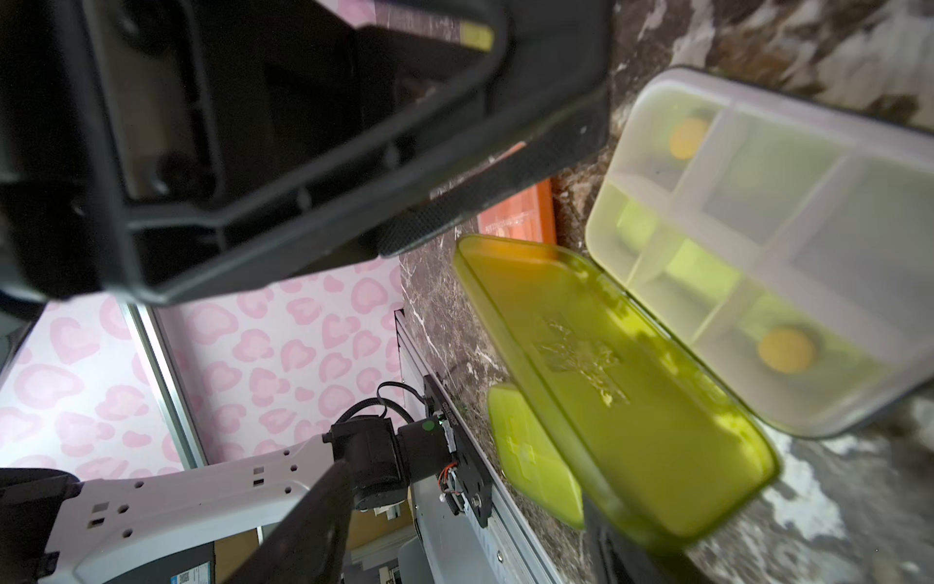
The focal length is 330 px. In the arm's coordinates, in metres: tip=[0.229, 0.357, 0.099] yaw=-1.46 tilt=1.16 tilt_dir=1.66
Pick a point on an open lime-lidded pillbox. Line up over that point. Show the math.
Open lime-lidded pillbox: at (758, 242)
Where the gripper would land: (682, 388)
Error right in the picture: about 0.014 m
Error up in the picture: about 0.061 m
Picture right, in the arm's axes = (cos(yaw), sin(yaw)) = (cos(-1.46), sin(-1.46)) = (0.111, -0.994)
Picture up, in the arm's axes = (-sin(yaw), cos(yaw)) = (0.994, 0.111)
Move = error right * picture right + error up * picture up = 0.014 * (0.111, -0.994) + 0.061 * (0.994, 0.111) = (0.062, -0.007) m
New position = tip + move = (0.229, 0.357) + (0.062, -0.007) = (0.291, 0.350) m
Distance to move = sqrt(0.062^2 + (-0.007)^2) = 0.062 m
Lined up already (within 0.02 m)? 0.062 >= 0.02, so no
